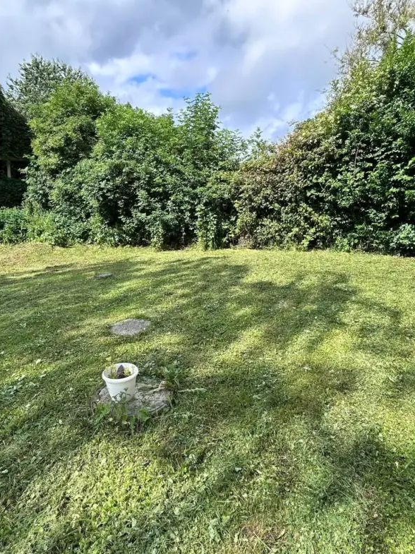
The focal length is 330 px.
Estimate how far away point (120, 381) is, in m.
2.137
